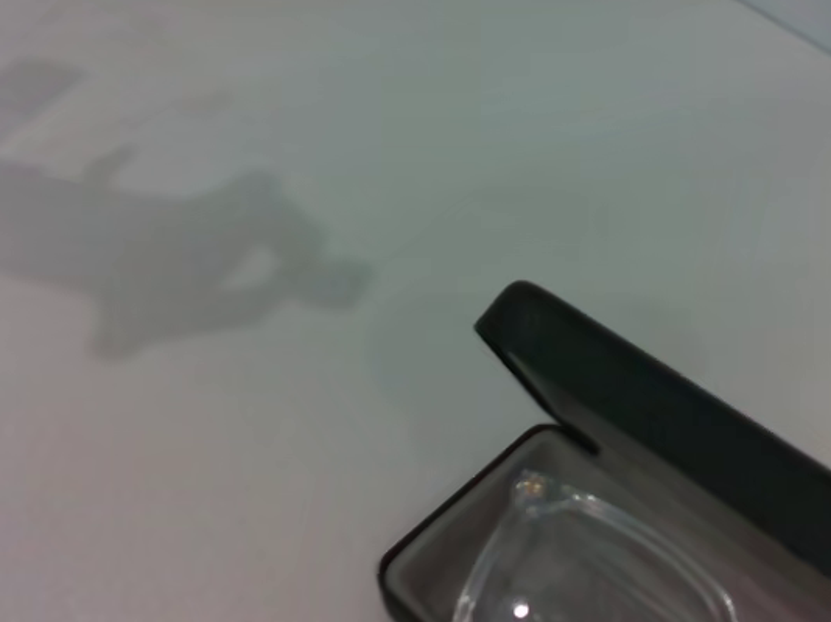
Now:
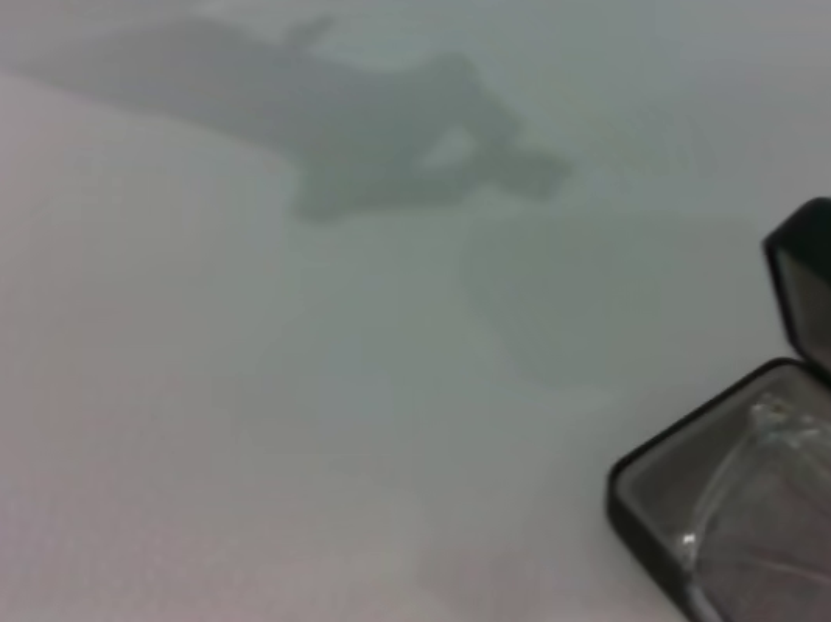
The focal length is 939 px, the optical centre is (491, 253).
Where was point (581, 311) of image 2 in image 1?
[368, 410]
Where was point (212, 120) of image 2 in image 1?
[6, 262]
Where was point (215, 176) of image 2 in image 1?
[6, 318]
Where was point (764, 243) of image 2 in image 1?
[477, 331]
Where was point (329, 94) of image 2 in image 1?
[127, 223]
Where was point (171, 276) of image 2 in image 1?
out of view
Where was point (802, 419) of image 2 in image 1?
[559, 489]
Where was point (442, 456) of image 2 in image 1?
[226, 573]
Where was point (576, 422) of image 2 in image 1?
[360, 520]
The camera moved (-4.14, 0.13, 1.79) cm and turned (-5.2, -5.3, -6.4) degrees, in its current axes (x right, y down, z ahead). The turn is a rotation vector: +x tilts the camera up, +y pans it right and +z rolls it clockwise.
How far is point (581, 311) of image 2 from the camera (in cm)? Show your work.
In image 1: (368, 410)
Lens distortion: small
Corrected for the turn = (368, 410) rotated by (5.2, 5.3, 6.4) degrees = (445, 313)
Disparity in x = 445 − 581 = -136 px
Pixels from centre = 445 − 491 = -46 px
Depth = (focal length × move right − pixels from centre × move ahead) ÷ disparity = (939 × (-4.14) − (-46) × 1.79) ÷ (-136) = (-3887.46 − (-82.34)) ÷ (-136) = -3805.12 ÷ (-136) = 28.0 cm
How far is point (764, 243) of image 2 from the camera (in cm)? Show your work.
In image 1: (477, 331)
Lens distortion: small
Corrected for the turn = (477, 331) rotated by (5.2, 5.3, 6.4) degrees = (560, 249)
Disparity in x = 560 − 764 = -204 px
Pixels from centre = 560 − 491 = 69 px
Depth = (focal length × move right − pixels from centre × move ahead) ÷ disparity = (939 × (-4.14) − 69 × 1.79) ÷ (-204) = (-3887.46 − 123.51) ÷ (-204) = -4010.97 ÷ (-204) = 19.7 cm
